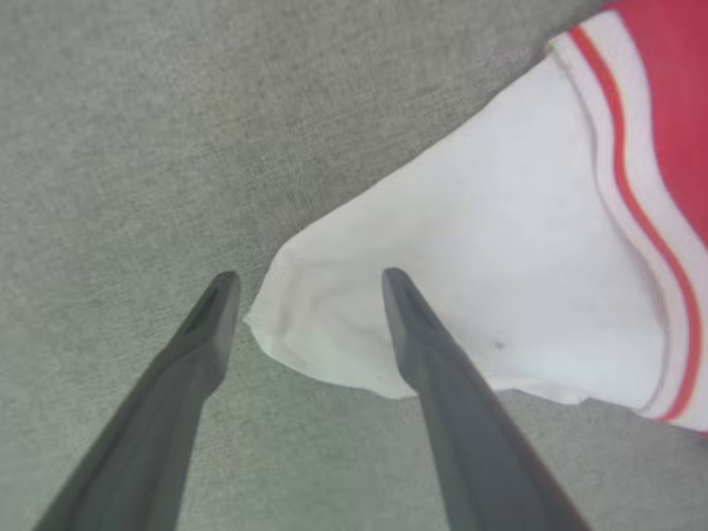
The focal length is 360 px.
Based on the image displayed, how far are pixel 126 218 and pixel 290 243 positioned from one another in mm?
55

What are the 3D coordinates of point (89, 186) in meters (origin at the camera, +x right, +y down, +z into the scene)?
(-0.087, -0.026, 0.110)

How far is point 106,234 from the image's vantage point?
113mm

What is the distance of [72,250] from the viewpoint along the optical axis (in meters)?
0.114

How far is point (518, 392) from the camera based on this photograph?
0.136 meters

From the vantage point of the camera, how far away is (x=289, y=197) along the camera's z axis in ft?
0.374

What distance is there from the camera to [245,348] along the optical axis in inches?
4.89

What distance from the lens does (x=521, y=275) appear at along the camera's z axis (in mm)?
126

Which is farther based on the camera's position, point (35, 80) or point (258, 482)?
point (258, 482)

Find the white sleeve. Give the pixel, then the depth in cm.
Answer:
[484, 258], 12.4 cm

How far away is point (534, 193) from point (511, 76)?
3.7 centimetres

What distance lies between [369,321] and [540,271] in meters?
0.060

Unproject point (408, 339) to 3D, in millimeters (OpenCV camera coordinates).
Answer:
(12, 17, 84)

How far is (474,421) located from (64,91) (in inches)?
5.76

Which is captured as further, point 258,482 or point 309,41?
point 258,482

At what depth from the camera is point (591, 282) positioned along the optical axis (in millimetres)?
126

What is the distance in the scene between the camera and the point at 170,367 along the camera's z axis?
0.229 feet
